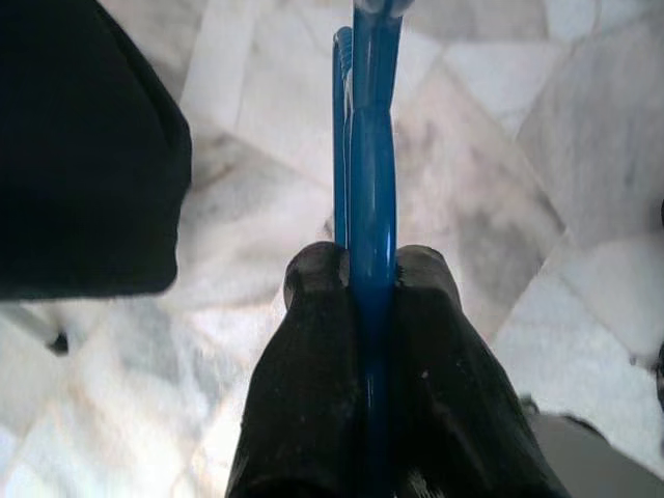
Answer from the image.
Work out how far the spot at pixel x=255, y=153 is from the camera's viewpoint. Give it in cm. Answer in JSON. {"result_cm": 66.3}
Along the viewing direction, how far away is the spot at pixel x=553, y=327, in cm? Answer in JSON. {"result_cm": 57.0}
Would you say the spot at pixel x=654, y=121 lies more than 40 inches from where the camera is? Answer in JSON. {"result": false}
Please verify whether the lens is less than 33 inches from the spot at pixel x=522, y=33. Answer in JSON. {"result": true}
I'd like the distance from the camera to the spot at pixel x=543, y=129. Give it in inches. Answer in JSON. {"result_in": 23.6}
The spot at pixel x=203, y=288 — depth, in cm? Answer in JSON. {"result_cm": 65.3}
